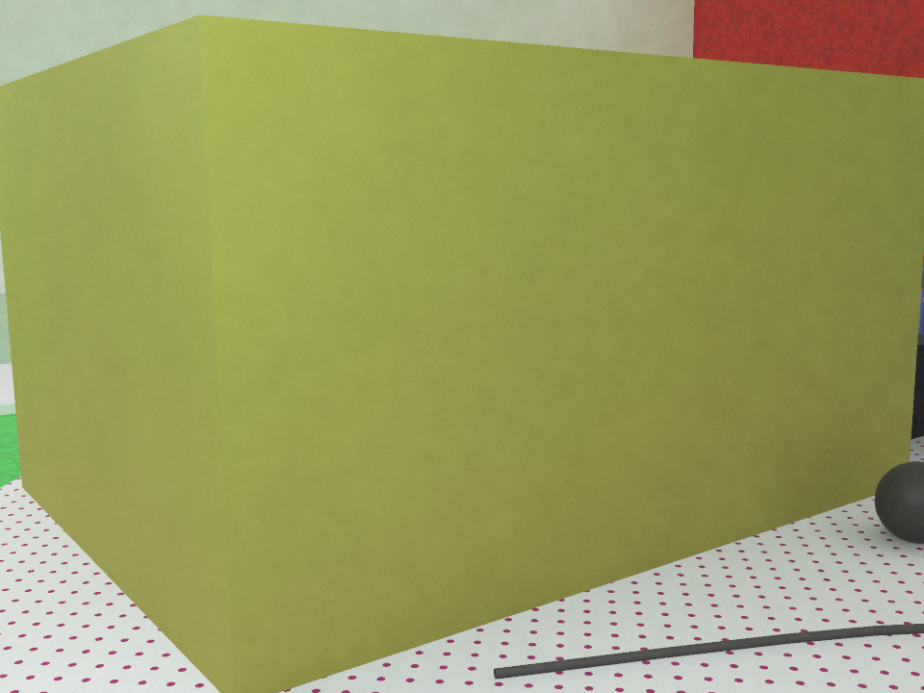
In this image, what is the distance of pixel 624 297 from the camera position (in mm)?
414

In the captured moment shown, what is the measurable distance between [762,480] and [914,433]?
9.11 inches

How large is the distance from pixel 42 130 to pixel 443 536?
0.260m

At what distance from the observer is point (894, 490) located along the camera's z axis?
0.464m

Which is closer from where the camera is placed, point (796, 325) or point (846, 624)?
point (846, 624)

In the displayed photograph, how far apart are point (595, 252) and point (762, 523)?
0.582ft

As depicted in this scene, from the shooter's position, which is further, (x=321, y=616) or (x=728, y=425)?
(x=728, y=425)

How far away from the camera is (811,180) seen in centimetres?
47.6

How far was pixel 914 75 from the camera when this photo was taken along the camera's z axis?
4.226 m

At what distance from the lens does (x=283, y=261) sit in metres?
0.322

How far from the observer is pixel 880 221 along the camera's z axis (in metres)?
0.514

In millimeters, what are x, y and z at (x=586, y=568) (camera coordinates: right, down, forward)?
(52, 93, 421)

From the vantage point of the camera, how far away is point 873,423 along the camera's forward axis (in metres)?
0.534

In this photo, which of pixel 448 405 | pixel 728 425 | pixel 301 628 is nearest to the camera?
pixel 301 628

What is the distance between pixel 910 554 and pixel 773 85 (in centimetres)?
22.2

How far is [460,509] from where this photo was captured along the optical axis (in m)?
0.378

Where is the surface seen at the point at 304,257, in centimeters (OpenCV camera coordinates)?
(-5.1, -2.9, 32.6)

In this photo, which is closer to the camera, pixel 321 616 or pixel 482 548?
pixel 321 616

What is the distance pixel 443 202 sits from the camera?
0.355m

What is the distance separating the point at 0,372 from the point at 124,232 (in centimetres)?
191.9

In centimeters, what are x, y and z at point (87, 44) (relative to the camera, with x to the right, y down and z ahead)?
(-139.9, -112.6, 375.5)

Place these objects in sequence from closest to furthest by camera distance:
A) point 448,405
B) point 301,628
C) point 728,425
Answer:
point 301,628 → point 448,405 → point 728,425

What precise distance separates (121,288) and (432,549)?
154 mm
